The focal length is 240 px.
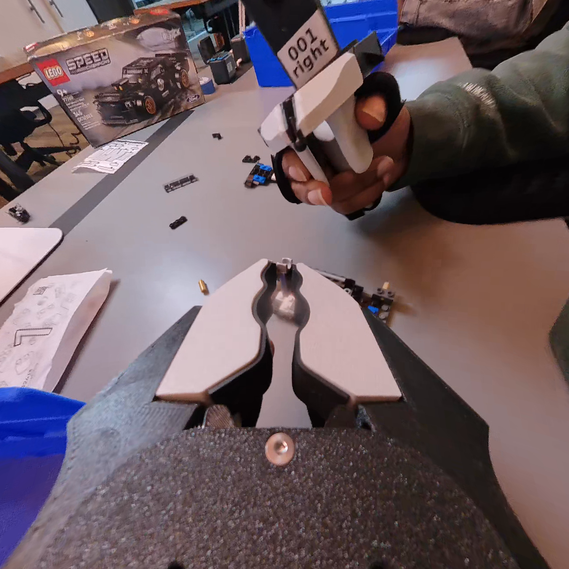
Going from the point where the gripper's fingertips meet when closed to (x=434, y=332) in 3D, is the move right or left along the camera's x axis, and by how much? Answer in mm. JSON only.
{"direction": "right", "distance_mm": 113}

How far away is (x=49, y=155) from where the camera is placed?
2.26 m

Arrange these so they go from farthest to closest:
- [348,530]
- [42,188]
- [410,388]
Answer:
[42,188] → [410,388] → [348,530]

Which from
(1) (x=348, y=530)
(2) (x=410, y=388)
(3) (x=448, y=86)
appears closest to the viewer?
(1) (x=348, y=530)

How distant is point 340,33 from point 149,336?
0.63 m

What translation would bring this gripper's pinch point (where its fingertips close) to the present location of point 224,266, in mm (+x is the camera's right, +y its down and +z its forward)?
(-61, -9, 106)

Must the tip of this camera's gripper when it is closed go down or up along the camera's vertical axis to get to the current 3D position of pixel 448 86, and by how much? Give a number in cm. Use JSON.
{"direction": "up", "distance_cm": 17.5}

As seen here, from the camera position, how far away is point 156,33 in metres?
0.44

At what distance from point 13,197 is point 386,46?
6.816ft

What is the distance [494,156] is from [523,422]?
0.755 feet

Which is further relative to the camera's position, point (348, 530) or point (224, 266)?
point (224, 266)

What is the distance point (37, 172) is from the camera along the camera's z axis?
2123 mm

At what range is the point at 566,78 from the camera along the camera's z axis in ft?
0.64

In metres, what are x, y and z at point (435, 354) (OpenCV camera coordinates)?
(0.107, 0.050, 0.170)

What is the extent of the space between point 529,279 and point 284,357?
0.678ft

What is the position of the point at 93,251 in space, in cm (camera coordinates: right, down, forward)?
(-23.8, -4.1, 29.7)

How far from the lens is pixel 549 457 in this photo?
0.13 meters

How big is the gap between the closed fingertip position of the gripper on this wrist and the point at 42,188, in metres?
0.54

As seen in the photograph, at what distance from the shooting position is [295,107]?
10.8 cm

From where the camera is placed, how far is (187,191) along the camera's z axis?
1.137 ft

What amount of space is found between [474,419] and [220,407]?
15.8 cm

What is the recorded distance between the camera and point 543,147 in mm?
221

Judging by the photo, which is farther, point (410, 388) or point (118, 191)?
point (118, 191)

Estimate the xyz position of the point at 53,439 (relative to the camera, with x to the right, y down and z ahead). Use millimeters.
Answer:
(-130, 87, 134)

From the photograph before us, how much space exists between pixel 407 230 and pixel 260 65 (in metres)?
0.59

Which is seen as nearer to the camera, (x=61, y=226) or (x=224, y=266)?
(x=224, y=266)

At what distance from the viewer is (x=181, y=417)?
5.7 cm
